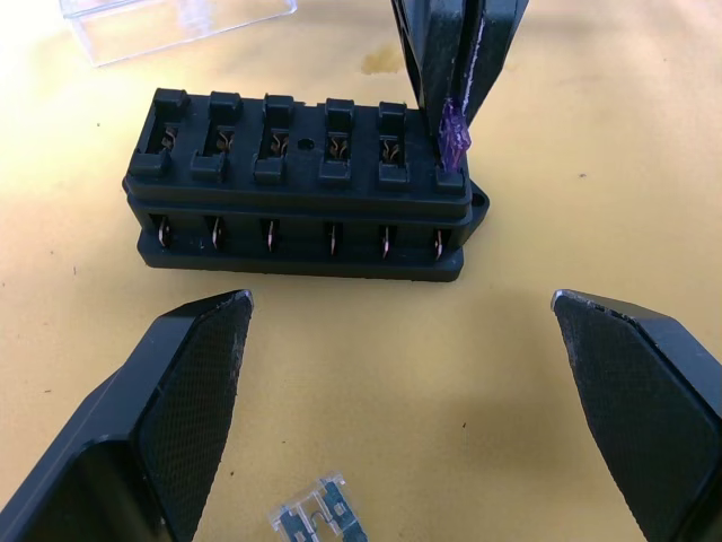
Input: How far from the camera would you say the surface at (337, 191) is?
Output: 11.0 cm.
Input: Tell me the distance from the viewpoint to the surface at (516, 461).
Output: 10.1 cm.
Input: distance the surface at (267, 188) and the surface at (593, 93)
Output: ~13.4 cm
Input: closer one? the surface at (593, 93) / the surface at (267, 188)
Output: The surface at (267, 188) is in front.
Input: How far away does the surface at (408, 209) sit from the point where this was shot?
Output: It's about 11.0 cm away.
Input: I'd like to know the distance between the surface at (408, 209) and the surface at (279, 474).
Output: Just about 7.0 cm.
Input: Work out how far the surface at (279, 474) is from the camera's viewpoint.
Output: I'd estimate 10.2 cm.
